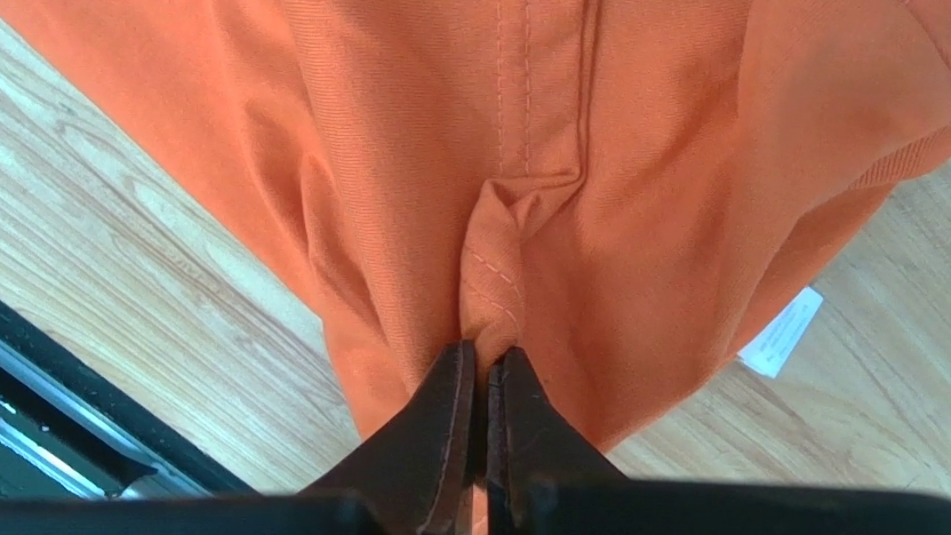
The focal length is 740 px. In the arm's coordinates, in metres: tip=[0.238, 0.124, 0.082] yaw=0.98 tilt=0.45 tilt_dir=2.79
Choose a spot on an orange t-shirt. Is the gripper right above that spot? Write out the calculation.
Orange t-shirt: at (444, 39)
Going straight down, the gripper lands at: (507, 229)
Offset right in the image ≈ -0.013 m
Offset up in the image ≈ 0.057 m
Image right, in the arm's axes = (cos(yaw), sin(yaw)) = (cos(0.98), sin(0.98)) = (0.557, 0.830)
Image up, in the arm's axes = (-sin(yaw), cos(yaw)) = (-0.830, 0.557)
Move = offset right × image right + offset up × image up = -0.013 × (0.557, 0.830) + 0.057 × (-0.830, 0.557) = (-0.055, 0.021) m
New position = tip + move = (0.238, 0.124) + (-0.055, 0.021) = (0.183, 0.145) m
Distance to move = √((-0.055)² + 0.021²) = 0.059 m
Lined up (within 0.02 m)? 0.059 ≥ 0.02, so no
